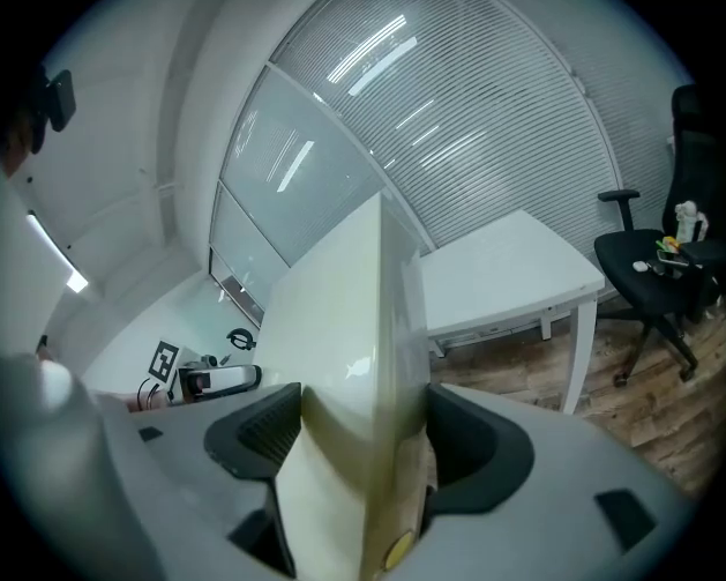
- how much deeper in the frame is pixel (x=426, y=269) than pixel (x=521, y=287)
- around 16.2 in
- how much deeper in the frame is pixel (x=222, y=180) than pixel (x=448, y=262)
- around 22.5 in
- how much deeper in the frame is pixel (x=254, y=173) than pixel (x=419, y=217)
- around 8.1 in
- Tell me the distance from the viewpoint to pixel (x=257, y=195).
- around 45.2 in
